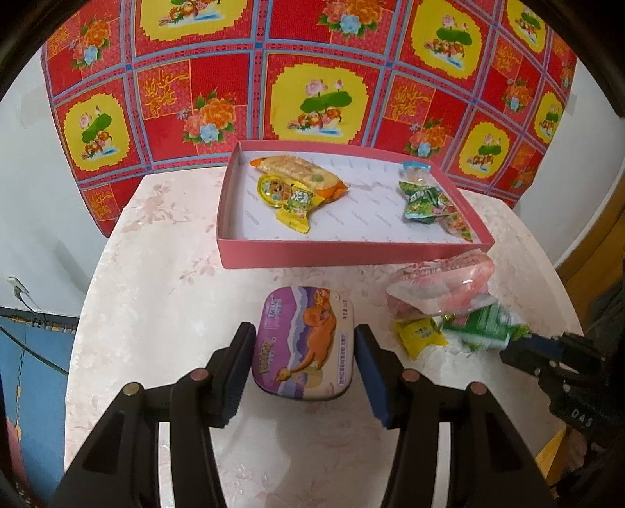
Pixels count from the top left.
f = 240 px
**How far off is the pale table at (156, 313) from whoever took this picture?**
It's 5.8 inches away.

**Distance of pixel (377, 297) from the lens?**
It's roughly 7.1 inches from the lens.

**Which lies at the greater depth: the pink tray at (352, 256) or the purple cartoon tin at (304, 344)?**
It would be the pink tray.

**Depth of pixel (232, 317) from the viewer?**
6.2 inches.

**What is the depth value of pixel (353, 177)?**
Close to 11.2 inches.

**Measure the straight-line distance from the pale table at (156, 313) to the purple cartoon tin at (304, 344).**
It's about 4.5 inches.

